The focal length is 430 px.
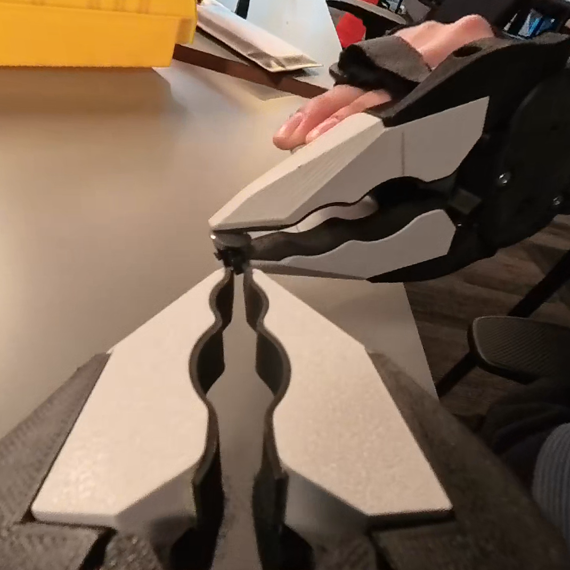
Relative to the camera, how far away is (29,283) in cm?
21.3

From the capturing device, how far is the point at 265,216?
0.147 m

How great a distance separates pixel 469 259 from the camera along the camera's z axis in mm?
205

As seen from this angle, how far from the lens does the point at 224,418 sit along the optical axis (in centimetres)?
19.4

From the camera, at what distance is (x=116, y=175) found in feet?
1.013

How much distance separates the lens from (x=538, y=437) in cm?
31.7

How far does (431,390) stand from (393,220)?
0.389ft

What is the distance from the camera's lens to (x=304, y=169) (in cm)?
14.7

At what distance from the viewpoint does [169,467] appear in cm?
6.7

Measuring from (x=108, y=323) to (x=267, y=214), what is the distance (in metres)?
0.115

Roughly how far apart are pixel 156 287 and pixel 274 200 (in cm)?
12.1

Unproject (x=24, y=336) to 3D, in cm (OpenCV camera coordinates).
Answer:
(-12.4, 2.5, 19.0)

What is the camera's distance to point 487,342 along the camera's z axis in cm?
43.9

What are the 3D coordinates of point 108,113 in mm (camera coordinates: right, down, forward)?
(-156, -147, 371)

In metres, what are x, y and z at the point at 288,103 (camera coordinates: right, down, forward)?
(0.000, -0.209, 0.520)
